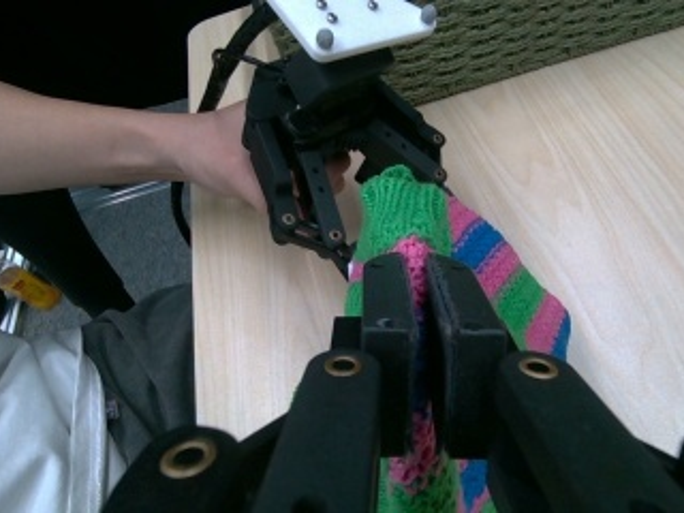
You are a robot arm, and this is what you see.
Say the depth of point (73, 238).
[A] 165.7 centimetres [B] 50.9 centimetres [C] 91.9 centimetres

B

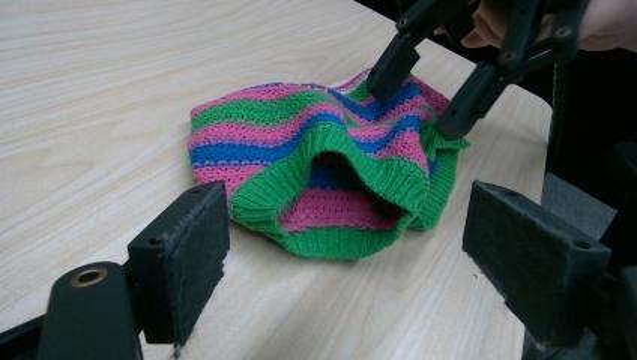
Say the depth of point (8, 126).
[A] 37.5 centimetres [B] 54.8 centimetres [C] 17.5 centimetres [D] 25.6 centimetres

C

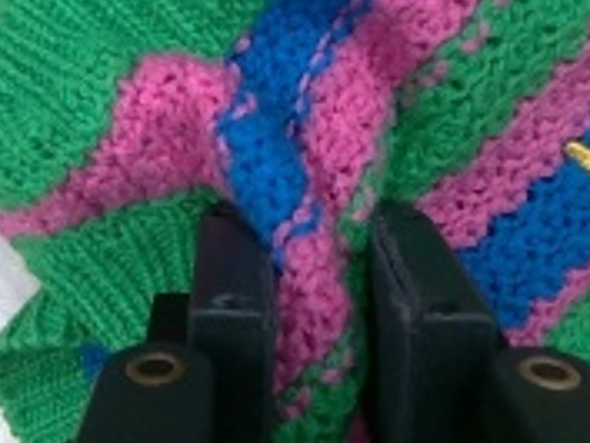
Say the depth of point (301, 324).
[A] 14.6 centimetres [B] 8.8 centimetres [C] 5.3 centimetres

B

